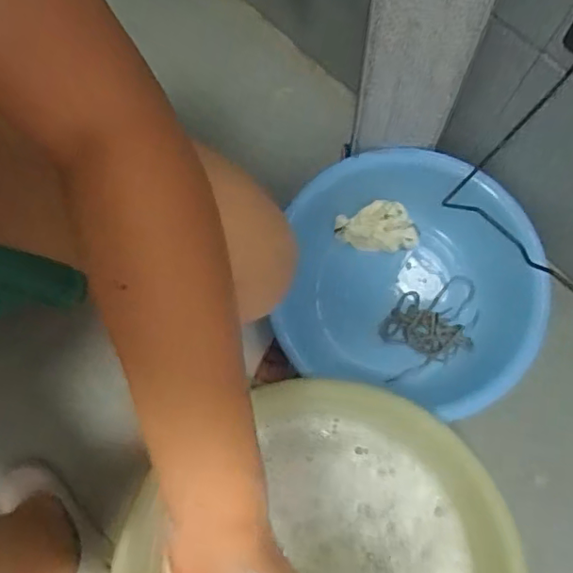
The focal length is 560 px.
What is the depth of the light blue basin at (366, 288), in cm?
72.5
